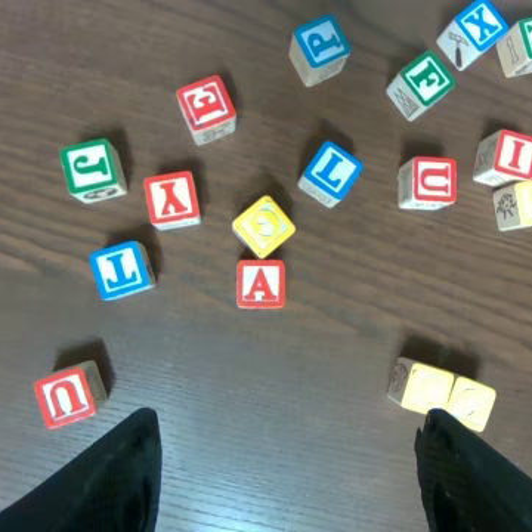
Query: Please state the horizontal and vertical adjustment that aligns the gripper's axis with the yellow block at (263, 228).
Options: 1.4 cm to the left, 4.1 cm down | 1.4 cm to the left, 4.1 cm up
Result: 1.4 cm to the left, 4.1 cm down
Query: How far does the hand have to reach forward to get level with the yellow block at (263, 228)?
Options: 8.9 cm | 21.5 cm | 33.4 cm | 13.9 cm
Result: 21.5 cm
